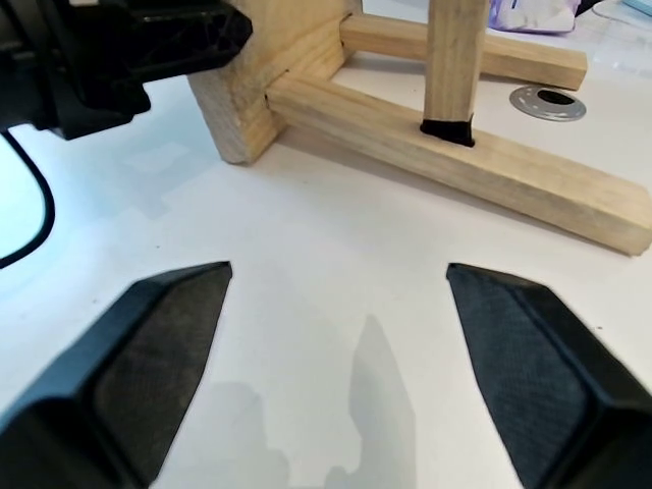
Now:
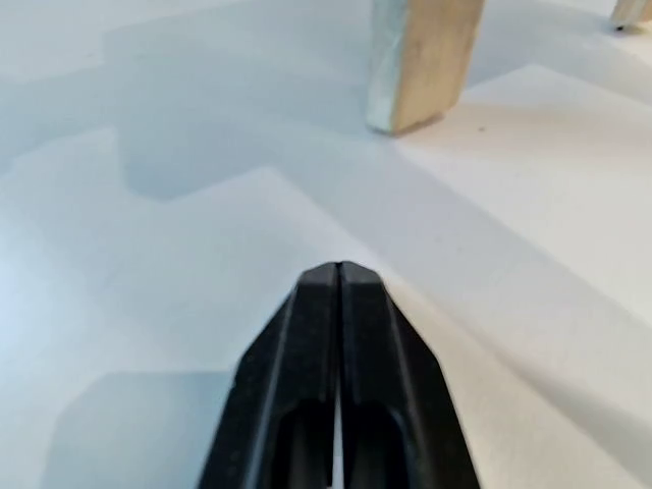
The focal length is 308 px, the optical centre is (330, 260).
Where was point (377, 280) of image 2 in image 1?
on the gripper
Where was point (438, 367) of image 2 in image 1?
on the gripper
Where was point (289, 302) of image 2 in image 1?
on the gripper
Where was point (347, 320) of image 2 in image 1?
on the gripper
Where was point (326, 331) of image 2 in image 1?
on the gripper
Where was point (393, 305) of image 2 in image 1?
on the gripper
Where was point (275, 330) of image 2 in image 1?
on the gripper
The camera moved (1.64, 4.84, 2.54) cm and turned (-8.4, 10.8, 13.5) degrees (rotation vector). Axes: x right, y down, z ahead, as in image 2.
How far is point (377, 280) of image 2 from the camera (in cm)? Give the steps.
Match in image 1: it moves with the camera, so can't triangulate
Estimated depth: about 8.1 cm
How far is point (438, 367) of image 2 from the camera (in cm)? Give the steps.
Match in image 1: it moves with the camera, so can't triangulate
Estimated depth: about 6.2 cm
